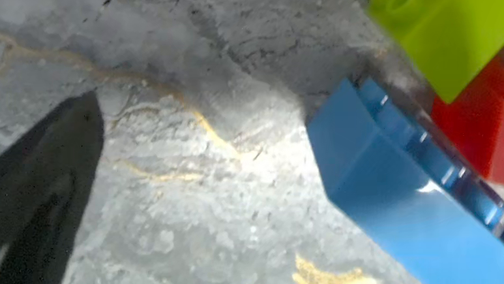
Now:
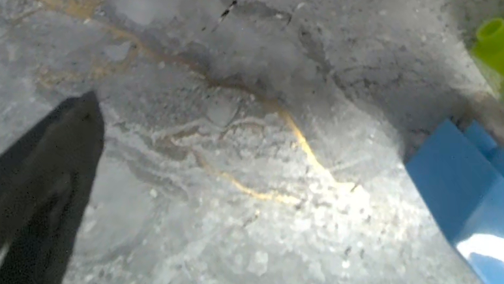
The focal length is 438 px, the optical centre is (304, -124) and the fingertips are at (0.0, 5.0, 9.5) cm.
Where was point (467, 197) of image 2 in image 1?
[350, 153]
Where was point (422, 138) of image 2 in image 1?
[322, 99]
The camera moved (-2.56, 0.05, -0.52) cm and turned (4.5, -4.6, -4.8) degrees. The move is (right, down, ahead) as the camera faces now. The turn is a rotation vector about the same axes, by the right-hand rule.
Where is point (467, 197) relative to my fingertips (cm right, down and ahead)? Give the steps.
In image 1: (350, 153)
Lens distortion: small
Without the rotation = (350, 153) rotated by (-4.5, 4.6, 4.8) degrees = (363, 212)
Parallax in x = 363 - 467 = -104 px
Pixels from centre = 363 - 304 = 59 px
Depth = (focal length * move right - pixels from centre * move ahead) / parallax = (438 * (-2.56) - 59 * (-0.52)) / (-104) = (-1121.28 - (-30.68)) / (-104) = -1090.6 / (-104) = 10.5 cm
Right of the camera ~ 3.9 cm
Down from the camera ~ 7.2 cm
From the fingertips = (right, down, depth) - fingertips = (3.9, 7.2, 10.5) - (0.0, 5.0, 9.5) = (3.9, 2.2, 1.0) cm
If I closed now, would that point be between the fingertips? no
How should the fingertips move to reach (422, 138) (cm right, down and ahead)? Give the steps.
In image 1: (322, 99)
Lens distortion: small
Without the rotation = (322, 99) rotated by (-4.5, 4.6, 4.8) degrees = (338, 148)
Parallax in x = 338 - 422 = -84 px
Pixels from centre = 338 - 304 = 34 px
Depth = (focal length * move right - pixels from centre * move ahead) / parallax = (438 * (-2.56) - 34 * (-0.52)) / (-84) = (-1121.28 - (-17.68)) / (-84) = -1103.6 / (-84) = 13.1 cm
Right of the camera ~ 3.5 cm
Down from the camera ~ 7.3 cm
From the fingertips = (right, down, depth) - fingertips = (3.5, 7.3, 13.1) - (0.0, 5.0, 9.5) = (3.5, 2.3, 3.6) cm
If I closed now, would that point be between the fingertips? no
